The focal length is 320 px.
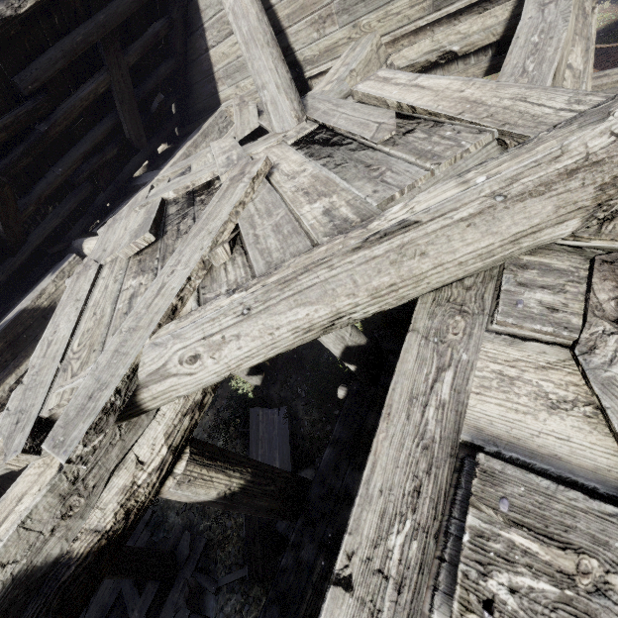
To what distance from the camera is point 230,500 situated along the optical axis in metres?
3.31

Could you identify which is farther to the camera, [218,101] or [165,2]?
[218,101]

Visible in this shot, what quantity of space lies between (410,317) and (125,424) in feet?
14.3

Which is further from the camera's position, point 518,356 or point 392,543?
point 518,356

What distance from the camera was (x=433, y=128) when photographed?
2.13 meters

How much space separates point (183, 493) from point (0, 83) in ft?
18.2

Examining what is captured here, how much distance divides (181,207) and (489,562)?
3835mm

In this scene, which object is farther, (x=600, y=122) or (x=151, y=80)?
(x=151, y=80)

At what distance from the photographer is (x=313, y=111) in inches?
143

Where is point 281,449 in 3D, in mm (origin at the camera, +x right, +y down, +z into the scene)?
(-682, 3510, 7942)

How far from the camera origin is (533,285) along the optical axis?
4.33ft

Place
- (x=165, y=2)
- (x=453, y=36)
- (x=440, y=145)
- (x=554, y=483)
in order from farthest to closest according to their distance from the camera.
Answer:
(x=165, y=2), (x=453, y=36), (x=440, y=145), (x=554, y=483)

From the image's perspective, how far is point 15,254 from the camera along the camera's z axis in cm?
560

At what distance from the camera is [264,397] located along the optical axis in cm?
914

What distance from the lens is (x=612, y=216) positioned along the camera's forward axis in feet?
4.04

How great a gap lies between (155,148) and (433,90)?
7474 mm

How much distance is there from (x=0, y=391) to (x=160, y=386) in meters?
5.03

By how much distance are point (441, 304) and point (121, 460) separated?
2.64 m

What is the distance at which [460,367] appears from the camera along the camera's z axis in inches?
50.3

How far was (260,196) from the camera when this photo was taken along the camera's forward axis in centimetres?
252

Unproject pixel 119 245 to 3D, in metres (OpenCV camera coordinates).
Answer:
(-2.11, -0.71, 3.54)

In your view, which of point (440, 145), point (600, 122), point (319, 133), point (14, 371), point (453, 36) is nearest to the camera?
point (600, 122)

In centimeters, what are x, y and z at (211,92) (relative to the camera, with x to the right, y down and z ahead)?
(-228, -505, 741)
